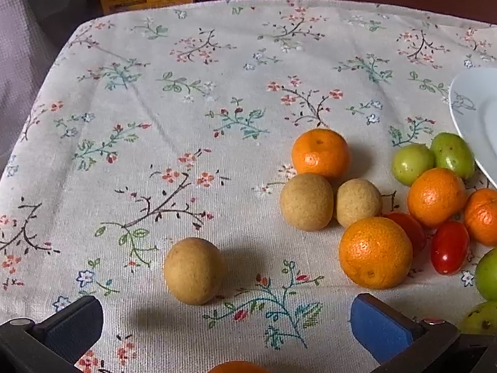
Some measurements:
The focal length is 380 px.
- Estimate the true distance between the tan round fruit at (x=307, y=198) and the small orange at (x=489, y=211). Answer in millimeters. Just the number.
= 104
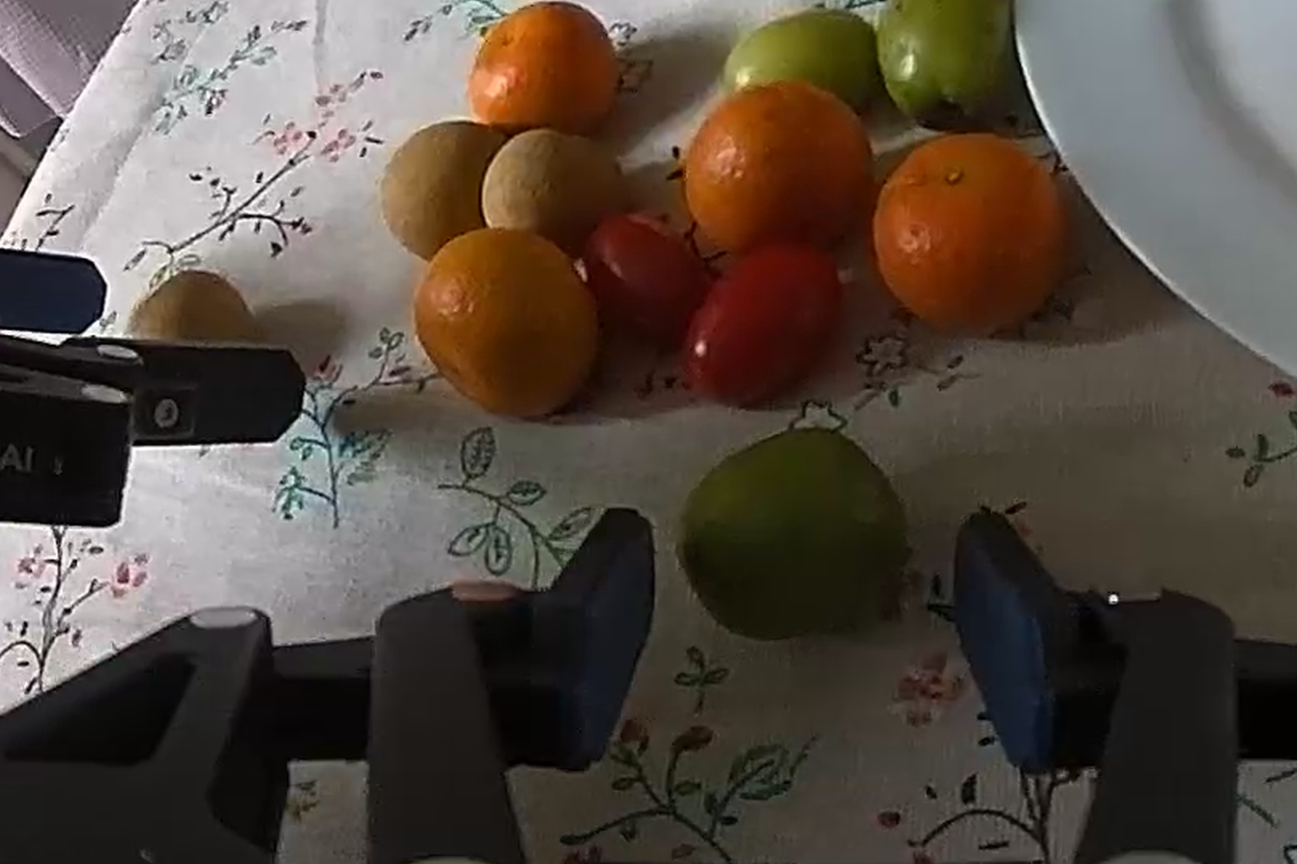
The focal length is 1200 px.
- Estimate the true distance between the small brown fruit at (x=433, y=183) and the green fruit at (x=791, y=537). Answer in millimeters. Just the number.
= 114
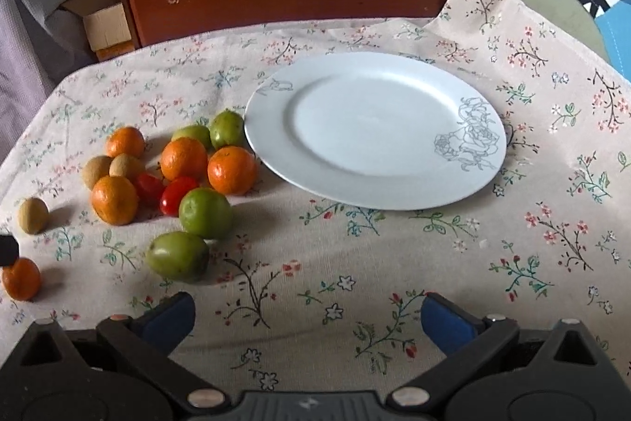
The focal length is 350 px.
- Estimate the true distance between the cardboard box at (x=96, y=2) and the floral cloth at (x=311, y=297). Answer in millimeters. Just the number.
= 708
